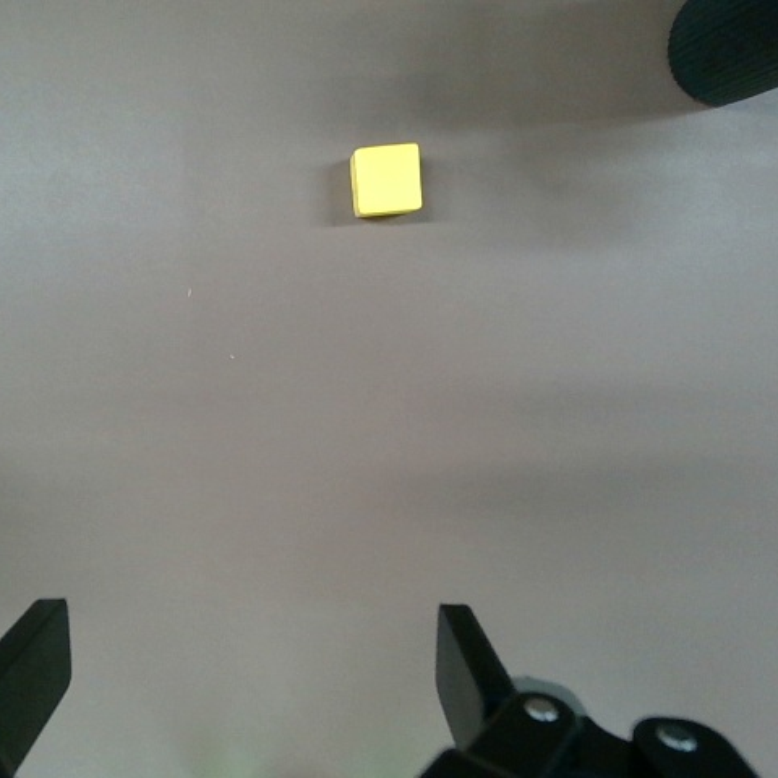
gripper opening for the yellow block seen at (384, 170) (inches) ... 2.1
